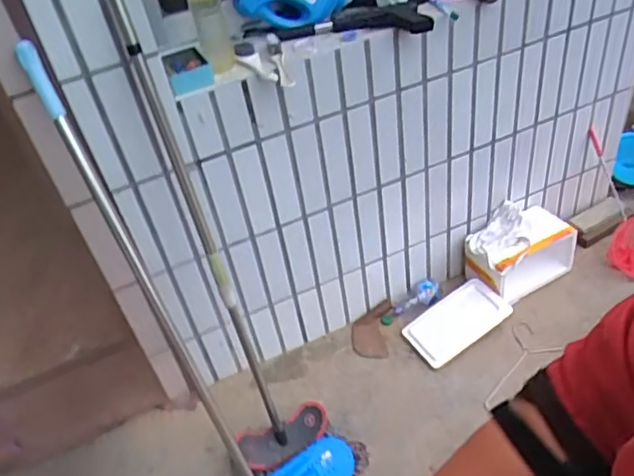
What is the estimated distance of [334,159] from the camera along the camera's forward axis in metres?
1.351

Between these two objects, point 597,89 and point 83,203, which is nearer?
point 83,203

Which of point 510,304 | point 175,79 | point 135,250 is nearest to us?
point 175,79

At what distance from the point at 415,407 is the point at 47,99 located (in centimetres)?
108.1

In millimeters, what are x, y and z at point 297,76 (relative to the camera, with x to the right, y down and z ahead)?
(-37, -308, 1129)

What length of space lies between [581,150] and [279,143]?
2.751 ft

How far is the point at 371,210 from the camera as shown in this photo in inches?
58.10

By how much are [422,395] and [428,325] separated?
0.619ft

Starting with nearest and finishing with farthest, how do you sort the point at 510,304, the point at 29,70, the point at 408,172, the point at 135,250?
the point at 29,70 → the point at 135,250 → the point at 408,172 → the point at 510,304

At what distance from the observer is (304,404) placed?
1.493 meters

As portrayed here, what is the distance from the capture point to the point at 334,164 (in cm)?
135.9

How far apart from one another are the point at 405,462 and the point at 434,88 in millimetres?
852

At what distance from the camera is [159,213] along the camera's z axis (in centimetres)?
125.7

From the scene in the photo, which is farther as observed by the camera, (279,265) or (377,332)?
(377,332)

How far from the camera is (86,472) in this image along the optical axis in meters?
1.475

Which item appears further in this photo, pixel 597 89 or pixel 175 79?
pixel 597 89

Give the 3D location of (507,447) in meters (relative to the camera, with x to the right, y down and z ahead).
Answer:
(0.143, 0.157, 0.445)

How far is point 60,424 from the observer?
1.530m

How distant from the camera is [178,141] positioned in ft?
3.844

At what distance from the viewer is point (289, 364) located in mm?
1638

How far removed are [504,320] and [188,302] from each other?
2.673ft

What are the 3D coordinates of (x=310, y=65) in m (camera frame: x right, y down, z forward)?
(-0.012, -0.327, 1.123)

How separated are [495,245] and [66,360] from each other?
1288 mm
